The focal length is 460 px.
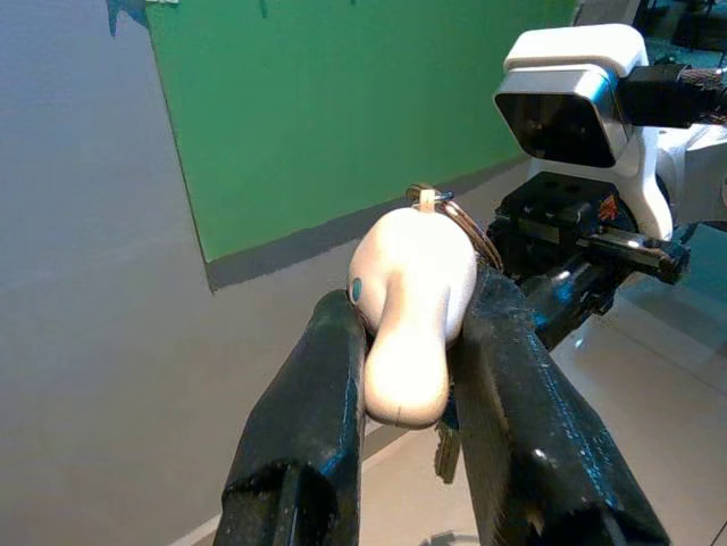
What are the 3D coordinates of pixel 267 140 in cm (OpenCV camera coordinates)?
(-10.7, -14.6, 49.9)

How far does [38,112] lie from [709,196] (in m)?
0.465

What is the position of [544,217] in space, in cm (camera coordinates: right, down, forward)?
(6.7, -2.2, 17.3)

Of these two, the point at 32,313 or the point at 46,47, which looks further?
the point at 32,313

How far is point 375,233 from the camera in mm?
94

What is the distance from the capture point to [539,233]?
180 mm

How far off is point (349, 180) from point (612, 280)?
456 millimetres

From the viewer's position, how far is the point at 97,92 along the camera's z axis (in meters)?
0.388

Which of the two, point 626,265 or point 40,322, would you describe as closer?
point 626,265

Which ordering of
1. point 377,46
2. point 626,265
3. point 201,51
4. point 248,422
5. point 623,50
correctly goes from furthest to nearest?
point 377,46 > point 201,51 > point 626,265 > point 623,50 > point 248,422

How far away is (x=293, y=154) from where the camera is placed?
1.729 ft

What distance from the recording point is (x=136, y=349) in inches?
21.32

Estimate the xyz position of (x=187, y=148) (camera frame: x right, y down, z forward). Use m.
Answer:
(-0.176, -0.126, 0.453)

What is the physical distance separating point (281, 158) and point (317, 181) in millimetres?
61

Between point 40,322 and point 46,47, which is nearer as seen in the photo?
point 46,47

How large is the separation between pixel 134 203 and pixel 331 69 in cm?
24.9

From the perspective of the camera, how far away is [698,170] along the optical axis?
0.701ft

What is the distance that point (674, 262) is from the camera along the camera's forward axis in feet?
0.504

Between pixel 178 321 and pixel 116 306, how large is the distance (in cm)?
7.6

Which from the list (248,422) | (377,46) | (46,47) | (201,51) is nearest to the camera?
(248,422)

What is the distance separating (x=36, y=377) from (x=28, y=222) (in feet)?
0.591

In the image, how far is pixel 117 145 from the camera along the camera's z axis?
41.8 centimetres

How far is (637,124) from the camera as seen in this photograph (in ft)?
0.494
